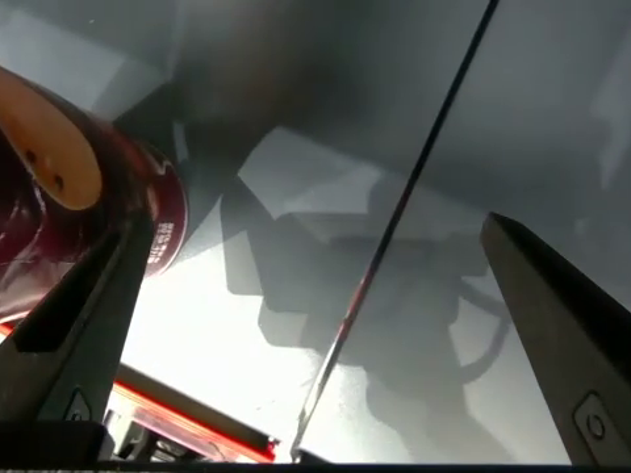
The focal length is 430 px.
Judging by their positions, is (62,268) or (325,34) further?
(325,34)

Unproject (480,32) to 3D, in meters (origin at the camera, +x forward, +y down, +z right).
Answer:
(0.189, -0.088, 0.071)

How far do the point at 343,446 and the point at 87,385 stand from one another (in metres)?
0.129

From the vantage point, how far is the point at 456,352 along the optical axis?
182 millimetres

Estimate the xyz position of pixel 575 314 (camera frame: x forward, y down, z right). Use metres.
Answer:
(0.087, 0.015, 0.051)

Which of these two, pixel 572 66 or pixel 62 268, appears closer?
pixel 62 268

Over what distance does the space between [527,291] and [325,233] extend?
0.096 m

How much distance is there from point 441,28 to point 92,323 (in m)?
0.182

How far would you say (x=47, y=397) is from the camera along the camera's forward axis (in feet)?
0.216

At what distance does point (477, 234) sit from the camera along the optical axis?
0.185 m

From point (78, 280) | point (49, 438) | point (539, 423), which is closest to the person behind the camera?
point (49, 438)

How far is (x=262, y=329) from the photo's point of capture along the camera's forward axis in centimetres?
18.5

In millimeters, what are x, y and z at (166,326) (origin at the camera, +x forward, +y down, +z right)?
(186, 40, -66)

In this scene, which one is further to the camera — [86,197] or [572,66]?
[572,66]

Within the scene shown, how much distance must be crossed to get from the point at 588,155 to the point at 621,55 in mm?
45

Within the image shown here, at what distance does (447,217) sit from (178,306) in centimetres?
12.3

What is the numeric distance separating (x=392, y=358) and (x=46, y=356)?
13.9 centimetres

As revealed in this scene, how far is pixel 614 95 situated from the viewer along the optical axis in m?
0.187

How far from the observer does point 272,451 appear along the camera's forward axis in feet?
0.598

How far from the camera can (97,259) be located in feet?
0.315

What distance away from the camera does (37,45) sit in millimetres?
195

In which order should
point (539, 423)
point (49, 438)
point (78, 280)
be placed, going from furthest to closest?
point (539, 423), point (78, 280), point (49, 438)

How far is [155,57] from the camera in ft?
0.632
